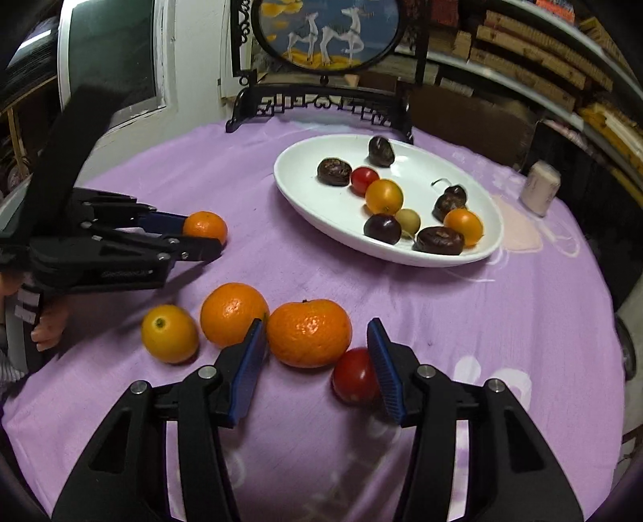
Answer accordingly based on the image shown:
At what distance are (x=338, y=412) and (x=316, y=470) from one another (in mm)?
37

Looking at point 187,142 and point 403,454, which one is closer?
point 403,454

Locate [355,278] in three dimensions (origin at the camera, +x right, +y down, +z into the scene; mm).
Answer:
(28, 12, 186)

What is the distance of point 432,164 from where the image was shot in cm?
31.2

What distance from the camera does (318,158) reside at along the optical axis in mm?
302

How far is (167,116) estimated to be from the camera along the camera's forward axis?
3.170 feet

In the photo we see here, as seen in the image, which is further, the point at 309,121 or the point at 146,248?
the point at 309,121

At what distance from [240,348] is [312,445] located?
68 millimetres

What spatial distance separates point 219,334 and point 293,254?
0.099 m

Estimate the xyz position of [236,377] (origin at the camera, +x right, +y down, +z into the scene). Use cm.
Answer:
(-2.9, 4.1, 7.7)

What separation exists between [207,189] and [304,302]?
0.695 ft

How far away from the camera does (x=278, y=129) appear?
1.468 ft

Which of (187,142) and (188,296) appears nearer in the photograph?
(188,296)

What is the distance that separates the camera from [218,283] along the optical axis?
17.5 cm

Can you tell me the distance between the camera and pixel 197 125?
113.7cm

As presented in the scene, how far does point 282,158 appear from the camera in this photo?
252 millimetres

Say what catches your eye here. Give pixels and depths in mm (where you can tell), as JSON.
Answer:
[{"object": "red tomato", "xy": [354, 375], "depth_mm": 110}, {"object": "white oval plate", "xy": [314, 209]}, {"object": "yellow-orange fruit", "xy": [170, 333], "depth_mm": 112}]

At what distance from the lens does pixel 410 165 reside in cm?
32.3
